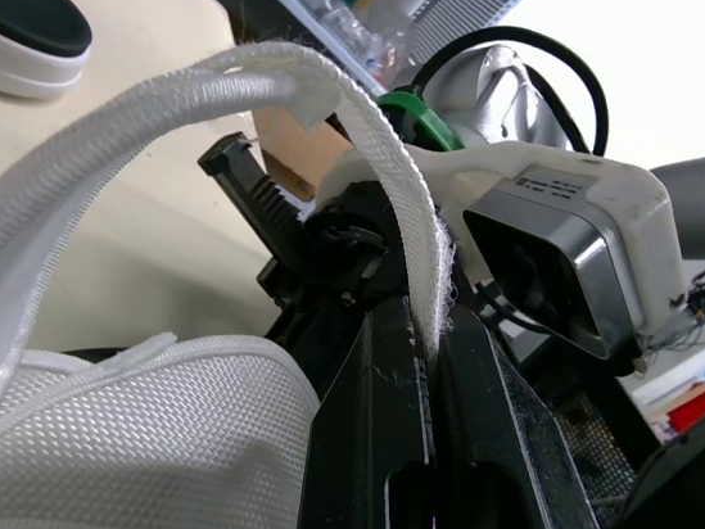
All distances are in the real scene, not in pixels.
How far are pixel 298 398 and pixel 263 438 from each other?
0.038 feet

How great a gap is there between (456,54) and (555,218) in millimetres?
117

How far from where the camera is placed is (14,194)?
0.234 ft

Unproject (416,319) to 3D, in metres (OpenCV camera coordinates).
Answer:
(0.010, 0.009, 0.081)

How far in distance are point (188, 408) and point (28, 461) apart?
26mm

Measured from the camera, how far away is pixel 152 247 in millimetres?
226

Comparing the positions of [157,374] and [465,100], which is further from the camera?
[465,100]

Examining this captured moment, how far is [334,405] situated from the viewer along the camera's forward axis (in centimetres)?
6.5

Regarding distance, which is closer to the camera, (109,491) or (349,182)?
(109,491)

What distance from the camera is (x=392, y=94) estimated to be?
0.598ft

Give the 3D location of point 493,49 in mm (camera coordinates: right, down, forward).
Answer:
(56, -85, 198)

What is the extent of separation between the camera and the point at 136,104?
0.071 meters

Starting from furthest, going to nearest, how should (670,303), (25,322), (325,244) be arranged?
1. (325,244)
2. (670,303)
3. (25,322)

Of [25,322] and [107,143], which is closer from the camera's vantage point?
[107,143]

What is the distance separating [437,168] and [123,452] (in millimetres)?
111

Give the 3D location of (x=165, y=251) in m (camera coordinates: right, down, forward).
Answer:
(-0.085, -0.006, 0.231)

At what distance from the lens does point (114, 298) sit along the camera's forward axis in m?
0.190

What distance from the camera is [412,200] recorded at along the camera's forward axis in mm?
90

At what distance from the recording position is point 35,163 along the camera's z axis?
0.234 feet

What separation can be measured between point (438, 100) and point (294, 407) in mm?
141

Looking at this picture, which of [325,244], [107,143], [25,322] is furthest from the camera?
[325,244]

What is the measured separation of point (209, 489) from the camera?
0.090 m
